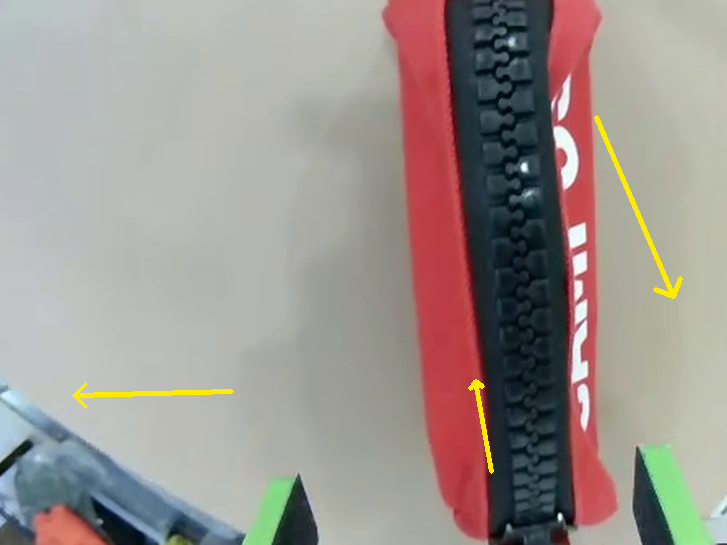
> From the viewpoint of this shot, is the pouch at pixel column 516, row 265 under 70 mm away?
no
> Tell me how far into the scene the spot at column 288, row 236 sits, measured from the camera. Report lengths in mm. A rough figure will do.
~258 mm
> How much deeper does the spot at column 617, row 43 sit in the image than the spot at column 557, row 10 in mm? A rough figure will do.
~74 mm
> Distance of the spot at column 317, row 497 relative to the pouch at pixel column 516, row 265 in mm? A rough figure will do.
~191 mm
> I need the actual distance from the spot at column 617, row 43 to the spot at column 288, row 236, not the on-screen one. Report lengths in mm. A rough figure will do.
~166 mm
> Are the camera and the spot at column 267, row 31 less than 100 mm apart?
no
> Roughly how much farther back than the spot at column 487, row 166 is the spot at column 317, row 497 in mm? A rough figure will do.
~139 mm
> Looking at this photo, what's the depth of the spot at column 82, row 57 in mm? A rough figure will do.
~249 mm
